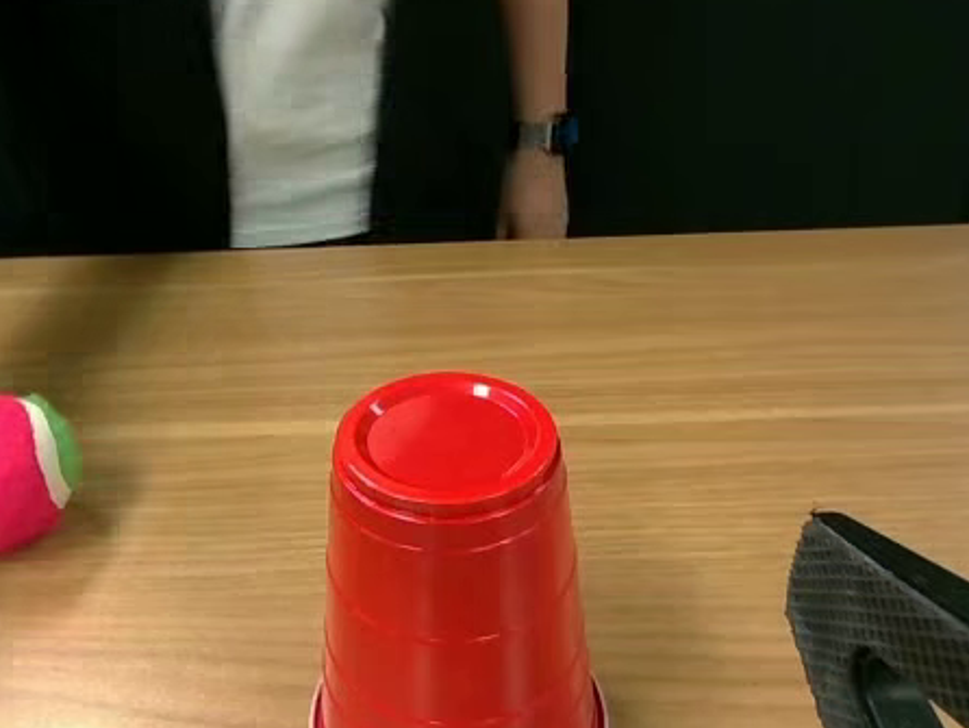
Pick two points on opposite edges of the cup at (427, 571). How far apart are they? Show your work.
True size ≈ 6.9 cm
Endpoints: (329, 571), (576, 571)
Apparent size = 576 − 329 = 247 px
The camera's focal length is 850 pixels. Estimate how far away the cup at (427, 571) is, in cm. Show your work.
Depth = focal length × true size ÷ apparent size = 850 × 6.9 ÷ 247 = 23.7 cm
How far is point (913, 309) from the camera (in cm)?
50.6
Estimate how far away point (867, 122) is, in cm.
73.1
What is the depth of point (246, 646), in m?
0.311
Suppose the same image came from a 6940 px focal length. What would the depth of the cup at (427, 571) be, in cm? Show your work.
Depth = focal length × true size ÷ apparent size = 6940 × 6.9 ÷ 247 = 193.9 cm
